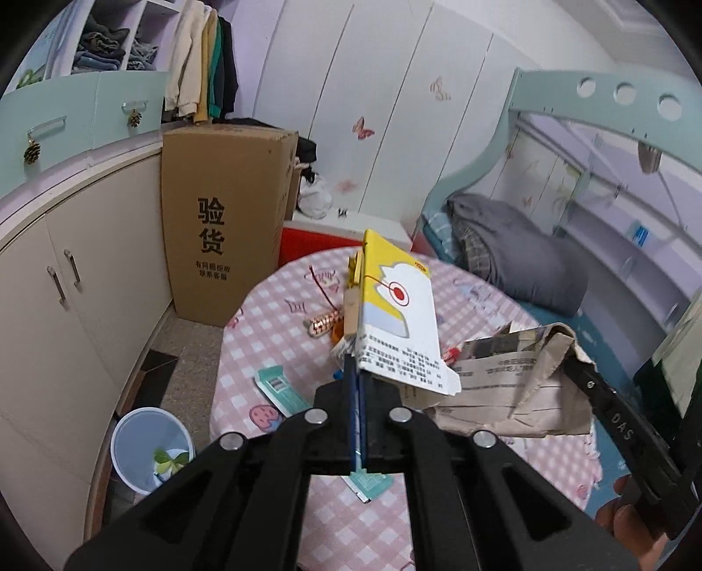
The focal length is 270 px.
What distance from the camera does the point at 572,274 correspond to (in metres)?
1.092

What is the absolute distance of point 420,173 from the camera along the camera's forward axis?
1.460 m

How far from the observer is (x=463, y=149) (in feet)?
4.474

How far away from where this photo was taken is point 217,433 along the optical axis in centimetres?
18.4

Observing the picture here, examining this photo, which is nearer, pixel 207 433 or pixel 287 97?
pixel 207 433

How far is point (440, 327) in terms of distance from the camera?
0.375m

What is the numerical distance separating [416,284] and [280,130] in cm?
98.6

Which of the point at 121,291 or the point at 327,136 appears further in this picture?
the point at 327,136

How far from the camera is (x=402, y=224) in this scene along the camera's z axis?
1664 millimetres

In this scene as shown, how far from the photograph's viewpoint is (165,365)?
2.886ft

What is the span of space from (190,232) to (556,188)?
7.410 ft

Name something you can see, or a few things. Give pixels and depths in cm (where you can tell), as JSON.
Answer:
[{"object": "tall cardboard box", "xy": [224, 220], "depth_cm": 83.5}, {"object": "pink checked table", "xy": [272, 334], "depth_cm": 28.5}, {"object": "red-gold wrapper", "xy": [323, 323], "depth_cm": 30.3}, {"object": "cream cabinets", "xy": [66, 308]}, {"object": "white bin", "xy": [149, 448], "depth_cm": 55.2}, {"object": "teal wrapper", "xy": [279, 389], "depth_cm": 22.7}]

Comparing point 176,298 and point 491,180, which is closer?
point 176,298

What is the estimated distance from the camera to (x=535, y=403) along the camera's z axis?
163 millimetres

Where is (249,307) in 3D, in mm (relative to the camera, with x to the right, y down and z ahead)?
(-124, 17, 308)

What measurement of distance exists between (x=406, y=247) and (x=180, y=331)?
3.902 feet

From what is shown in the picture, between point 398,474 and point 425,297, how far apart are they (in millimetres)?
158

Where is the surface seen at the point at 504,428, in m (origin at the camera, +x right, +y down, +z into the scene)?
(0.120, 0.107, 0.170)
